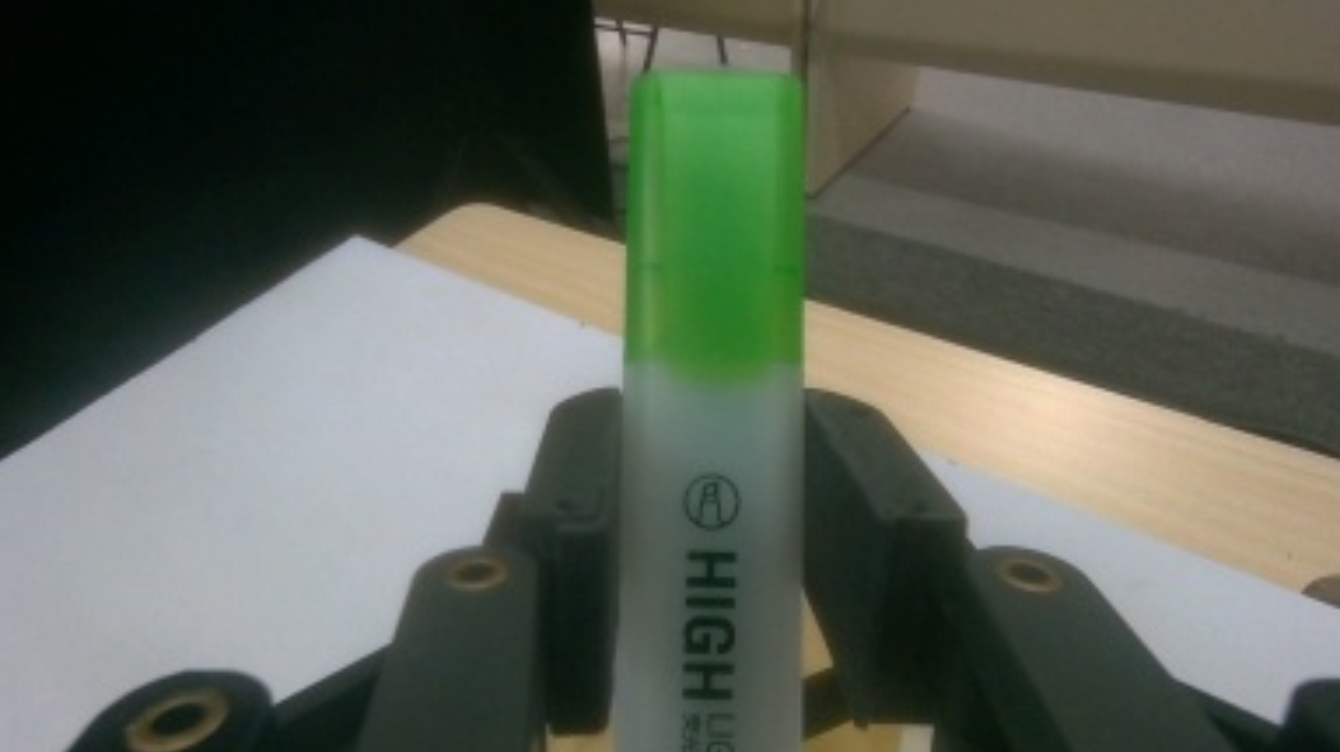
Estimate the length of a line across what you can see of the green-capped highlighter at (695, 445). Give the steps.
True size ≈ 1.9 cm
Edges: (622, 445), (797, 446)
Apparent size = √((797 - 622)² + (446 - 445)²) = 175 px
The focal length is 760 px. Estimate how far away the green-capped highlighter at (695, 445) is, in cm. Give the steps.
Depth = focal length × true size / apparent size = 760 × 1.9 / 175 = 8.3 cm
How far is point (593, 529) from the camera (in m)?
0.07
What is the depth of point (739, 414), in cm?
8.1
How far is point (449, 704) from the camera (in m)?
0.05
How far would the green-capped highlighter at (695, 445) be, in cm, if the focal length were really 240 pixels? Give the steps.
Depth = focal length × true size / apparent size = 240 × 1.9 / 175 = 2.6 cm
